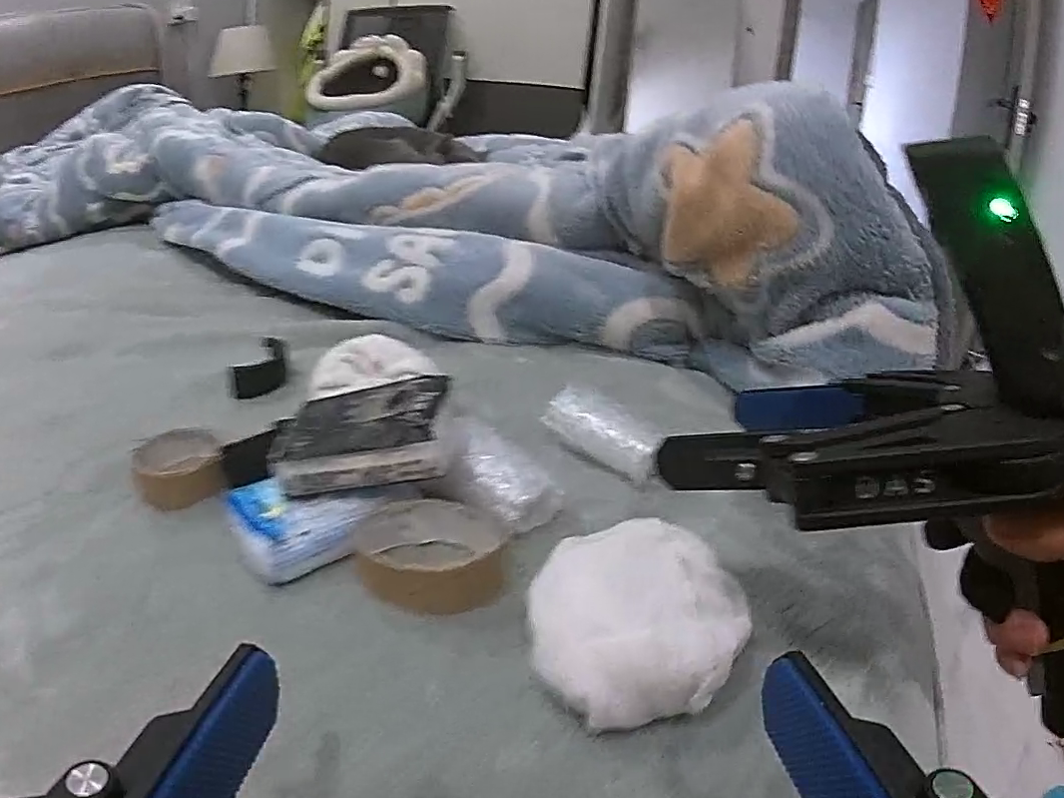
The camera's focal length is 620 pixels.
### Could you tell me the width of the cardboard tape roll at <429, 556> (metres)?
about 0.054 metres

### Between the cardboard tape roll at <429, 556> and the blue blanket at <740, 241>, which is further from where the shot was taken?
the blue blanket

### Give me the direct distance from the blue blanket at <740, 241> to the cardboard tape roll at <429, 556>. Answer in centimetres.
about 24.8 centimetres

